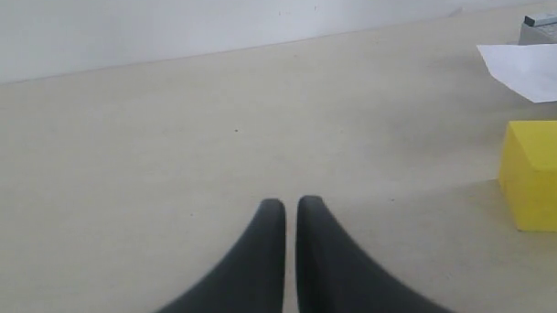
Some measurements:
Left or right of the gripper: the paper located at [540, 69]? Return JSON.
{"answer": "right"}
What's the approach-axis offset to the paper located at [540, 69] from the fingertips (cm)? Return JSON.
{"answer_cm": 35}
